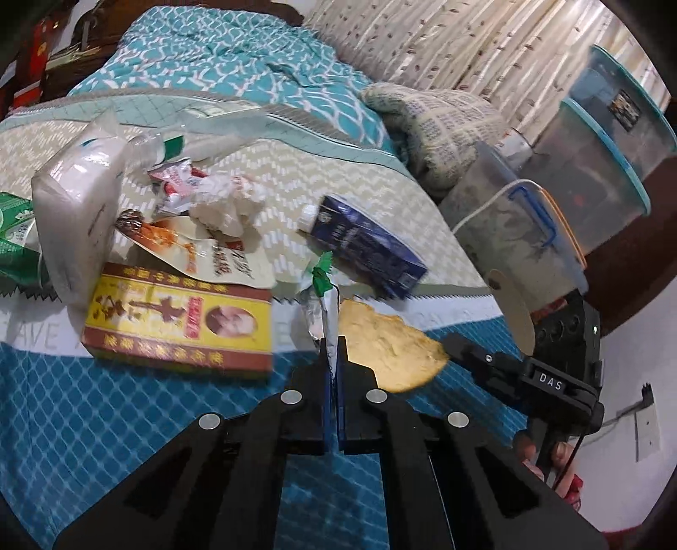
Is the spot at pixel (120, 387) further back in the scene than the crumpled tissue at pixel (224, 207)?
a) No
b) Yes
a)
the depth at the printed pouch at pixel (199, 250)?
a) 0.099 m
b) 0.167 m
c) 0.283 m
b)
Compare the yellow-red box at pixel (178, 322) with the folded blanket at pixel (440, 127): which one is closer to the camera?
a) the yellow-red box
b) the folded blanket
a)
Could you work out the distance between the spot at pixel (316, 247) and the folded blanket at pixel (440, 127)?
a) 0.583 m
b) 0.302 m
a)
What depth does the camera see the blue carton at pixel (364, 246) at?
a) 0.099 m
b) 0.154 m
c) 0.238 m
c)
For this image, determine the depth of the spot at pixel (174, 156).
a) 0.325 m
b) 0.217 m
b)
The spot at pixel (316, 247) or the spot at pixel (170, 388): which one is nearer the camera?
a) the spot at pixel (316, 247)
b) the spot at pixel (170, 388)
b)
0.37 m — is the spot at pixel (516, 438) closer than that to the camera?
a) Yes
b) No
a)
